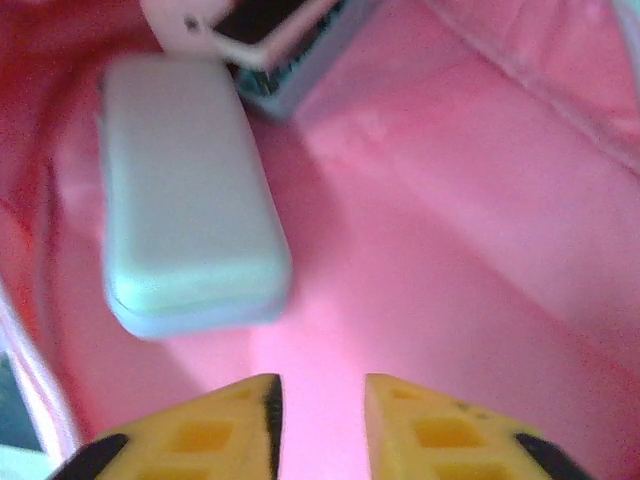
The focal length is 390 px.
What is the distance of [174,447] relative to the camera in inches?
2.51

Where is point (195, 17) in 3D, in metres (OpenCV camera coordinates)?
(-0.066, -0.121, 0.207)

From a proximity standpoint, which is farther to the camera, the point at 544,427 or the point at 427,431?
the point at 544,427

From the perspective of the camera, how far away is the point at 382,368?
6.81 inches

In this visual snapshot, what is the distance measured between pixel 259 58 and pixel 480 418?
19.1cm

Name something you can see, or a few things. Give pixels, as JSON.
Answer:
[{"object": "pale case", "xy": [191, 200]}]

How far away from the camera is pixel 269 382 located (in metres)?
0.085

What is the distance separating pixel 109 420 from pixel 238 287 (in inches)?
3.24

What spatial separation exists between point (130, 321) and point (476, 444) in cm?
13.2

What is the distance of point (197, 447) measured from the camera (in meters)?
0.068

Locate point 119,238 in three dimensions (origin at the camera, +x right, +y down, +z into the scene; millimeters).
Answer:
(-79, -2, 155)

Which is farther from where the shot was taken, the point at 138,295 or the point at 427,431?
the point at 138,295

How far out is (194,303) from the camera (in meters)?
0.153

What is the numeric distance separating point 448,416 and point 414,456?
16 mm

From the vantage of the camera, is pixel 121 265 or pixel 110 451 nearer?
pixel 110 451

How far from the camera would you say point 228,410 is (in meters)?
0.072

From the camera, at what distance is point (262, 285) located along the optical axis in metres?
0.157

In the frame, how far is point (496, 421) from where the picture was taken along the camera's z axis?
6.8 centimetres
